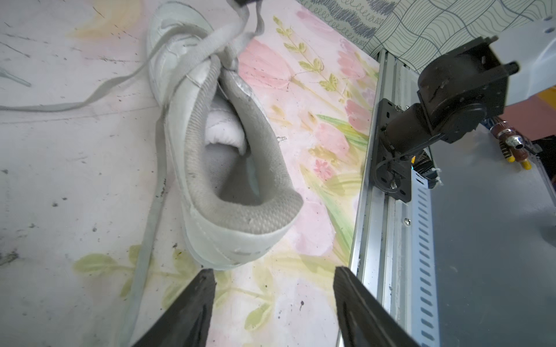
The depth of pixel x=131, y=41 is 9.4 inches.
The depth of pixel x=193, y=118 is 4.6 inches.
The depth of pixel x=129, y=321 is 5.6 inches.
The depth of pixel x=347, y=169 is 11.4 inches.
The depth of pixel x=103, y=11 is 9.5 inches.
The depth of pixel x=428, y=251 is 10.8 inches.
